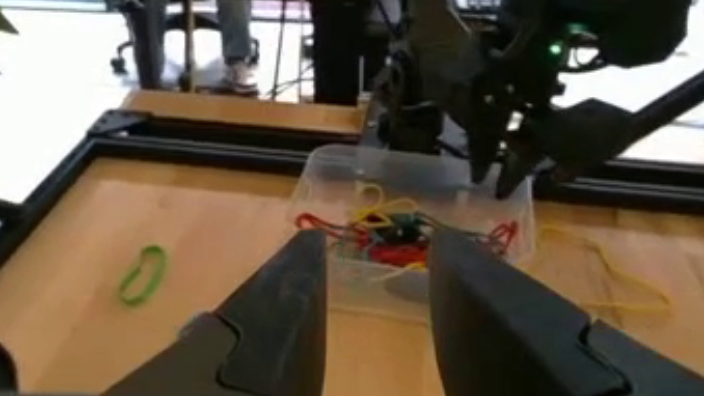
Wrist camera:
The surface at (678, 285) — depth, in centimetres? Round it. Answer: 62
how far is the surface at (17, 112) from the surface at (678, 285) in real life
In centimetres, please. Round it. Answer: 273
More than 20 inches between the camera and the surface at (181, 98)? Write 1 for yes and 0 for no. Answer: 1
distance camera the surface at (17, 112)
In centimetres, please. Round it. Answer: 271
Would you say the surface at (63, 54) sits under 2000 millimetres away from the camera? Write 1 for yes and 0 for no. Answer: 0
